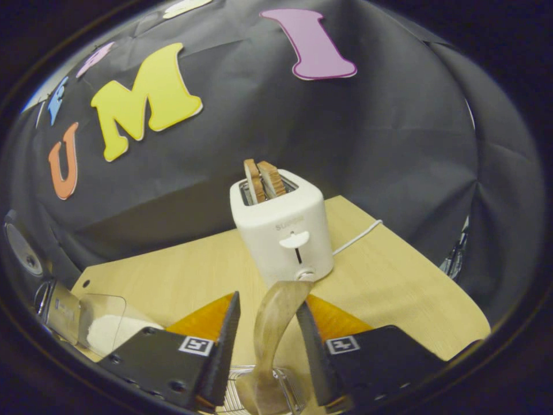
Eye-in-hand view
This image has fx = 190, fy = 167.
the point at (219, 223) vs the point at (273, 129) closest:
point at (273, 129)
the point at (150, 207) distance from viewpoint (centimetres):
43.5
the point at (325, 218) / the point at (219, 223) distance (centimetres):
33.8
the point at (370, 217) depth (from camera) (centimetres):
42.7
